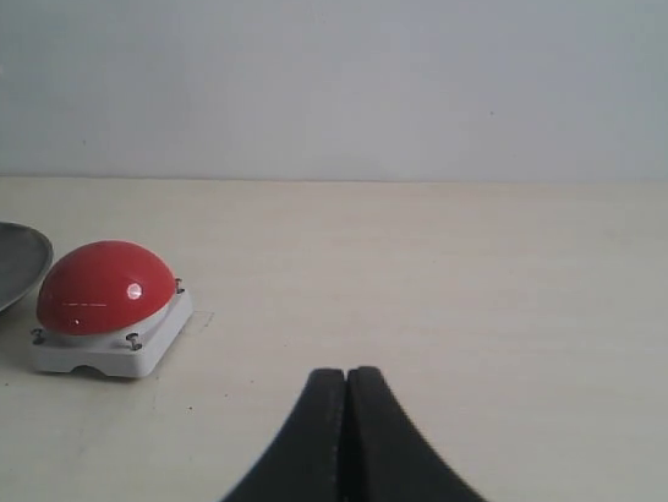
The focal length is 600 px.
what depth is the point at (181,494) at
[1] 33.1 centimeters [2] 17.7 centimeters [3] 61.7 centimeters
1
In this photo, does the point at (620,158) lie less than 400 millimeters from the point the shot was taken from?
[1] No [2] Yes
1
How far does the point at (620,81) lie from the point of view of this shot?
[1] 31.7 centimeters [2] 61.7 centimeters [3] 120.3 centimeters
2
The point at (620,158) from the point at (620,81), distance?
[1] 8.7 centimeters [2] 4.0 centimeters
1
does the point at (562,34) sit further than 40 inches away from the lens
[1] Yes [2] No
2
